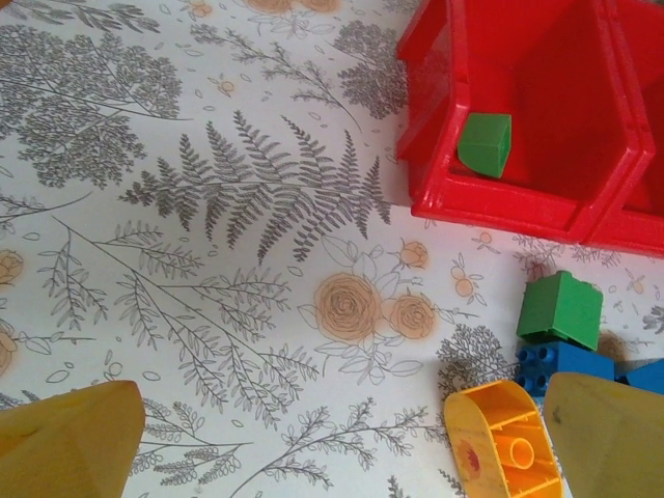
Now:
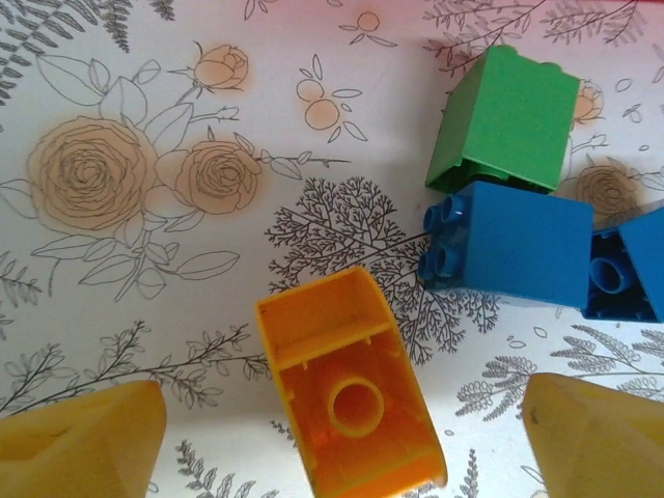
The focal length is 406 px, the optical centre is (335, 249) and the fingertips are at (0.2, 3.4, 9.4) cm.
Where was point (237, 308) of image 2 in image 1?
[420, 396]
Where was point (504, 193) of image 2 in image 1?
[573, 349]
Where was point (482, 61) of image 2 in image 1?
[558, 277]
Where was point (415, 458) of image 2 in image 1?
[550, 482]
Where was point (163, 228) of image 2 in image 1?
[383, 343]
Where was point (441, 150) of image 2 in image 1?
[527, 317]
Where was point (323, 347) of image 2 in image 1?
[508, 419]
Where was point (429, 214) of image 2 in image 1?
[524, 353]
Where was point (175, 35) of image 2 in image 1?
[391, 233]
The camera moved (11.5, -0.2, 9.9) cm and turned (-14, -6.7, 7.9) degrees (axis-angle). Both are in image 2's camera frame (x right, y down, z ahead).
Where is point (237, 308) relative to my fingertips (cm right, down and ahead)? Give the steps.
Match in image 1: (420, 396)
Lens distortion: small
With the camera's turn undone = (420, 396) rotated by (14, 6.7, -7.9) degrees = (478, 278)
Parallax in x = 478 - 237 = 241 px
Pixels from centre = 478 - 335 = 143 px
Depth = (focal length * move right - pixels from centre * move ahead) / parallax = (406 * 11.5 - 143 * 9.9) / 241 = (4669 - 1415.7) / 241 = 3253.3 / 241 = 13.5 cm
Right of the camera = (x - centre x) * depth / focal length = (237 - 335) * 13.5 / 406 = -3.3 cm
Down from the camera = (y - centre y) * depth / focal length = (308 - 249) * 13.5 / 406 = 2.0 cm
Offset = (right, down, depth) - fingertips = (-3.3, 2.0, 13.5) - (0.2, 3.4, 9.4) = (-3.5, -1.4, 4.1) cm
If I closed now, would that point be between the fingertips? no
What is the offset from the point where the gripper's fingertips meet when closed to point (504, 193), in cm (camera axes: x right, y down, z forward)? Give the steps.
Match in image 1: (573, 349)
Lens distortion: small
With the camera's turn undone = (573, 349) rotated by (14, 6.7, -7.9) degrees = (641, 213)
Parallax in x = 641 - 504 = 137 px
Pixels from centre = 641 - 335 = 306 px
Depth = (focal length * move right - pixels from centre * move ahead) / parallax = (406 * 11.5 - 306 * 9.9) / 137 = (4669 - 3029.4) / 137 = 1639.6 / 137 = 12.0 cm
Right of the camera = (x - centre x) * depth / focal length = (504 - 335) * 12.0 / 406 = 5.0 cm
Down from the camera = (y - centre y) * depth / focal length = (193 - 249) * 12.0 / 406 = -1.7 cm
Offset = (right, down, depth) - fingertips = (5.0, -1.7, 12.0) - (0.2, 3.4, 9.4) = (4.8, -5.1, 2.6) cm
If I closed now, would that point be between the fingertips? no
